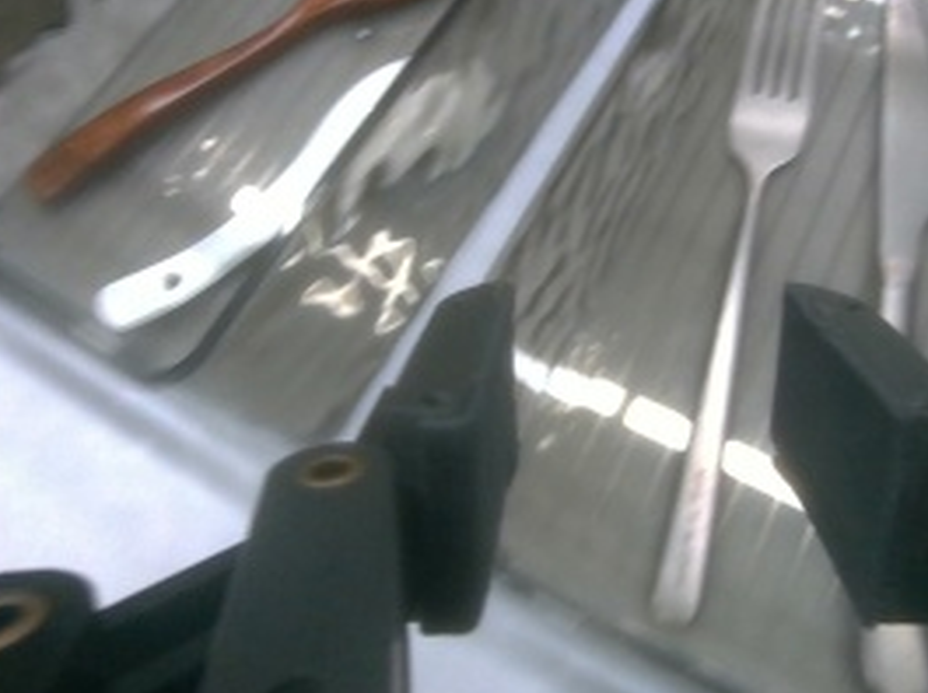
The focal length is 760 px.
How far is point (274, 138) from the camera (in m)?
0.254
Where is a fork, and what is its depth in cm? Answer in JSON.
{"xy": [775, 85], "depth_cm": 24.8}
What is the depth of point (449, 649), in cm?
19.3
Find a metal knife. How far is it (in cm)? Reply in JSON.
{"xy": [159, 288], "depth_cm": 22.6}
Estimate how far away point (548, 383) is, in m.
0.216
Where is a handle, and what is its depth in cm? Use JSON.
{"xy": [89, 148], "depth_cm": 24.3}
